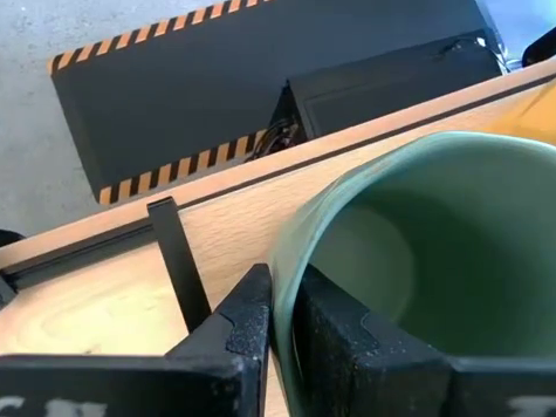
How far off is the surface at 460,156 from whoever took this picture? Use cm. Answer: Looks like 9.6 cm.
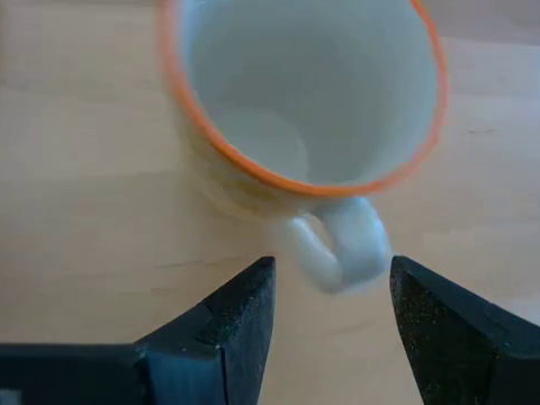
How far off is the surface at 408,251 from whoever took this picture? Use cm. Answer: Looks like 21.9 cm.
